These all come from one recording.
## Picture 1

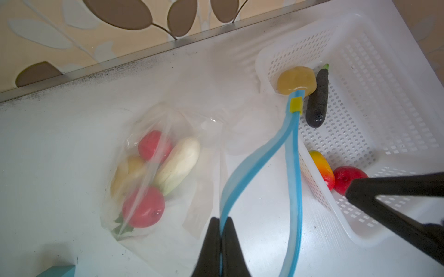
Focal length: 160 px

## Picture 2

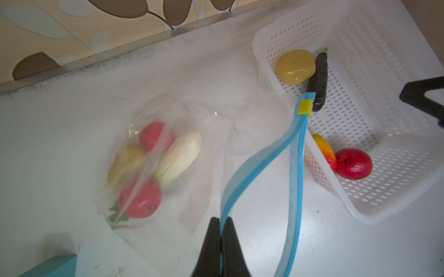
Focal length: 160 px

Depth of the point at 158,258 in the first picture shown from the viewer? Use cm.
30.4
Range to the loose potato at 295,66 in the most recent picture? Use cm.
31.9
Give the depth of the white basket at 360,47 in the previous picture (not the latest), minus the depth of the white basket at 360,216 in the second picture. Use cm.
9.7
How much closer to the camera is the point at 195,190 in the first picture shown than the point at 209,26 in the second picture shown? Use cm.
6.1
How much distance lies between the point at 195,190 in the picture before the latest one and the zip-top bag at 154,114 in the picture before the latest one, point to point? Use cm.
18.1
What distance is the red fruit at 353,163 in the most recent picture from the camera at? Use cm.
29.2
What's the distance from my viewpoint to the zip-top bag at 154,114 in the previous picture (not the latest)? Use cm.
34.9
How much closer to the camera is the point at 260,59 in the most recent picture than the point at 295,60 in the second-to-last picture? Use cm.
8.0
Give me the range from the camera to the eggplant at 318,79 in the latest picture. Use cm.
33.6
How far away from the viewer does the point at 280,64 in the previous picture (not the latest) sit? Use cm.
32.5
